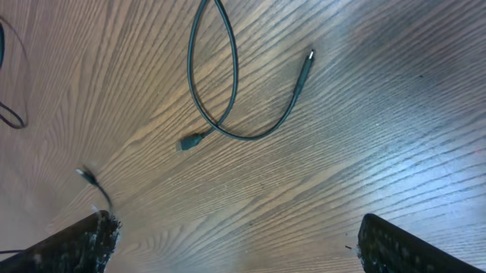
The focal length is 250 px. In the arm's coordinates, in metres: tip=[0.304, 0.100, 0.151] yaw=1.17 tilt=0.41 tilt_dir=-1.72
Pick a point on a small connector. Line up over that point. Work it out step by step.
Small connector: at (191, 140)
Spot straight below the gripper: (311, 91)
Gap right in the image ≈ -0.137 m
Gap up in the image ≈ -0.086 m
Image right, in the arm's axes = (cos(yaw), sin(yaw)) = (cos(1.17), sin(1.17)) = (0.390, 0.921)
Image up, in the arm's axes = (-sin(yaw), cos(yaw)) = (-0.921, 0.390)
Move = gap right * image right + gap up * image up = -0.137 * (0.390, 0.921) + (-0.086) * (-0.921, 0.390) = (0.026, -0.160) m
Target = tip + move = (0.304, 0.100) + (0.026, -0.160) = (0.330, -0.060) m
Distance to move = sqrt(0.026^2 + (-0.160)^2) = 0.162 m
Lined up before moving (within 0.02 m)? 0.162 >= 0.02, so no
